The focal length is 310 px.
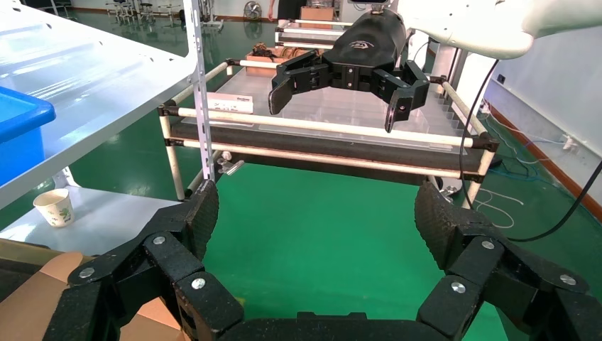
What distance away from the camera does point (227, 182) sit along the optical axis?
803 millimetres

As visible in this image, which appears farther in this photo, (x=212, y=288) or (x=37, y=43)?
(x=37, y=43)

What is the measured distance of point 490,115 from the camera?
313.8 cm

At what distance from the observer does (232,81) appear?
145.4 centimetres

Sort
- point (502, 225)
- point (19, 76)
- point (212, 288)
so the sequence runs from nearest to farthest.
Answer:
point (212, 288) → point (19, 76) → point (502, 225)

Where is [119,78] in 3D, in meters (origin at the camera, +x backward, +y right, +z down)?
(-0.573, -0.341, -0.179)

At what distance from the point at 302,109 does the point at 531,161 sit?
2.22m

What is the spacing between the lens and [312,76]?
1.059ft

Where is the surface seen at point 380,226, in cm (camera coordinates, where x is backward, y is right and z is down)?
(-69.2, 17.6, 11.8)

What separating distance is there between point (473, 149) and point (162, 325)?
924mm

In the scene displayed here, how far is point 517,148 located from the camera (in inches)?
104.23

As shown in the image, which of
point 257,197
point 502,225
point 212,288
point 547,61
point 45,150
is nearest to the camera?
point 212,288

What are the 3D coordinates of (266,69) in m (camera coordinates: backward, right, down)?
(-1.603, -0.183, -0.542)

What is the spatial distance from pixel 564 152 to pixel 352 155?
2119 mm

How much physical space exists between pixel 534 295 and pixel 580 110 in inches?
109.19

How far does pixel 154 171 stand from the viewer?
2180 mm

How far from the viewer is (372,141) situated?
3.266 ft

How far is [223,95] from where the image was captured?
3.817 ft

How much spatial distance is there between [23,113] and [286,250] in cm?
45.5

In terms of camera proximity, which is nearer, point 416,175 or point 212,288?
point 212,288

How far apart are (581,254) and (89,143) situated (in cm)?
227.1

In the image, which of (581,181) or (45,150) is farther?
(581,181)

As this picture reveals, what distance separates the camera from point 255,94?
4.351 ft
